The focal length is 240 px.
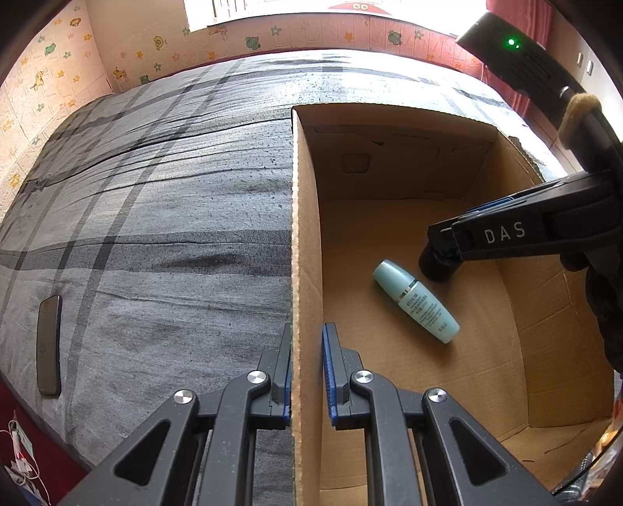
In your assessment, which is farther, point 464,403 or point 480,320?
point 480,320

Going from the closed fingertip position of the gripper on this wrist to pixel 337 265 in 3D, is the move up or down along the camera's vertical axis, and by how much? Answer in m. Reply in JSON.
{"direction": "up", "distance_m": 0.038}

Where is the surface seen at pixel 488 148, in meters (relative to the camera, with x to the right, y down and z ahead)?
(0.200, -0.133, 0.183)

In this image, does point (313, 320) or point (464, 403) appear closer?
point (313, 320)

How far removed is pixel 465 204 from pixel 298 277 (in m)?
0.271

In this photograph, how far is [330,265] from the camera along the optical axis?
21.7 cm

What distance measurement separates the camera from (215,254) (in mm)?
231

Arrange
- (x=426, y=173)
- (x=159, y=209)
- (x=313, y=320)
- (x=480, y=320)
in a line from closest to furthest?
1. (x=313, y=320)
2. (x=480, y=320)
3. (x=426, y=173)
4. (x=159, y=209)

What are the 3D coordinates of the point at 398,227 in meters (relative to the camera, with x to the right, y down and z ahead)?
(0.094, -0.044, 0.235)

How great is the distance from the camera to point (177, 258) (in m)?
0.231

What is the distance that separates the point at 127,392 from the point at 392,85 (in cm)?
75.7

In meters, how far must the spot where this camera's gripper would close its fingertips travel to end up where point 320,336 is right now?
0.016

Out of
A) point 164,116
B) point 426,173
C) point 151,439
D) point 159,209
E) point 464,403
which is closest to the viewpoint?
point 151,439

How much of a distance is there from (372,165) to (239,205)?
154 mm

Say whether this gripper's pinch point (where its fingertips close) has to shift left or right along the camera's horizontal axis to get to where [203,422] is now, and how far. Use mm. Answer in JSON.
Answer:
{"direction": "left", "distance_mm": 34}

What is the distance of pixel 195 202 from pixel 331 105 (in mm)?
202

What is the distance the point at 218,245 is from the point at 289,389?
19.5 cm

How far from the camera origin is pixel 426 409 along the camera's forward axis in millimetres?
62

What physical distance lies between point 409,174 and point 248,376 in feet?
0.795

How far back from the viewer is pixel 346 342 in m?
0.183

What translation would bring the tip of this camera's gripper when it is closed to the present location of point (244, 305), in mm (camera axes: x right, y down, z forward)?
(-55, -3, 73)

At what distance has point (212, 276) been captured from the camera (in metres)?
0.219

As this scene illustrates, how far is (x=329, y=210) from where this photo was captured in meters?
0.249

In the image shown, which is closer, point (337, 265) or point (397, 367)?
point (397, 367)

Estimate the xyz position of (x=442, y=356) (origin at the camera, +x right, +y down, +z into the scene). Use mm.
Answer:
(115, 74, 170)

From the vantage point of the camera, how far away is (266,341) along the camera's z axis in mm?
187

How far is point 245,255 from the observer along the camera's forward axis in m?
0.228
